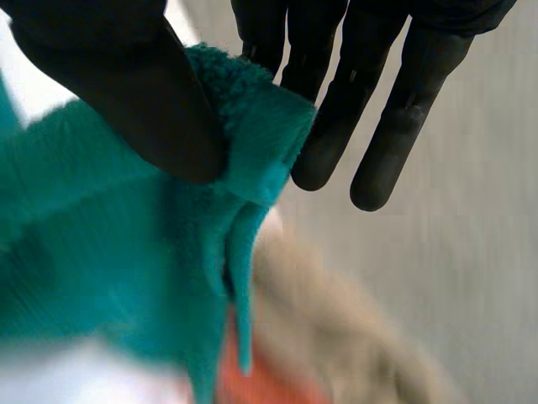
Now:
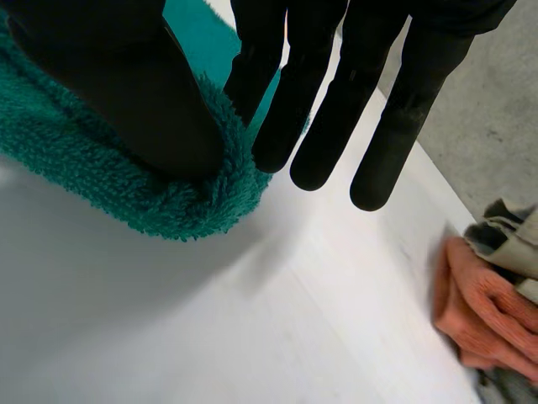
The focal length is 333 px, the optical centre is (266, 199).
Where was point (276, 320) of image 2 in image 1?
out of view
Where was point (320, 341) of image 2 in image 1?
out of view
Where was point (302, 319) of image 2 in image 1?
out of view
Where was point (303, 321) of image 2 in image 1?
out of view
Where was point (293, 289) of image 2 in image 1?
out of view
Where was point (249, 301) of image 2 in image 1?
out of view
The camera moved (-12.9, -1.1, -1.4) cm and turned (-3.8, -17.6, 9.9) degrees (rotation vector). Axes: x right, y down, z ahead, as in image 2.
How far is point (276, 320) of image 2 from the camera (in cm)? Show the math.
Match in image 1: out of view, so can't triangulate
Depth by eye ≈ 17.7 cm
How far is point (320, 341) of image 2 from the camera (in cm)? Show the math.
Match in image 1: out of view, so can't triangulate
Depth by eye ≈ 19.0 cm
